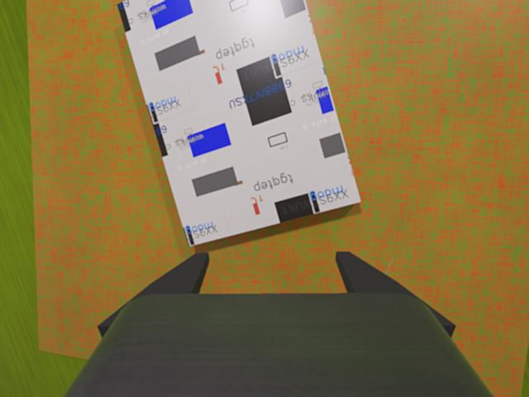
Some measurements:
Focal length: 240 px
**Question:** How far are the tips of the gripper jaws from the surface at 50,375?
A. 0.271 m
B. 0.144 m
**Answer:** A

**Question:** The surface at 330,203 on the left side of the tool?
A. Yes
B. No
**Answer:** B

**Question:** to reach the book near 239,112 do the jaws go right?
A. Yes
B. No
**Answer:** B

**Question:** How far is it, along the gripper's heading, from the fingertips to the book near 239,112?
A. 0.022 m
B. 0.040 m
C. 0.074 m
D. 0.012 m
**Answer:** C

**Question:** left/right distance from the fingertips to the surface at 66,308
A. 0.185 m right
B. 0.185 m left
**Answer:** B

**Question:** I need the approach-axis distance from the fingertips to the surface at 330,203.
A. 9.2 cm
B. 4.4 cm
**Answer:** B

